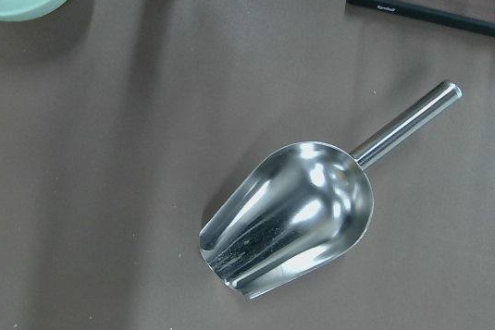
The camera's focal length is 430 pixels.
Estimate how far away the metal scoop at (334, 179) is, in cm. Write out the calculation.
Physical span ≈ 8.0 cm
Edge pixels: (316, 142), (362, 234)
Span in the image = √((362 - 316)² + (234 - 142)²) = 103 px
Distance from the camera = focal length × physical span / span in the image = 430 × 8.0 / 103 = 33.4 cm
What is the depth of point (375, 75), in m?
0.38
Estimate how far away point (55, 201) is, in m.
0.37
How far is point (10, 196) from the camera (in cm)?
37.0
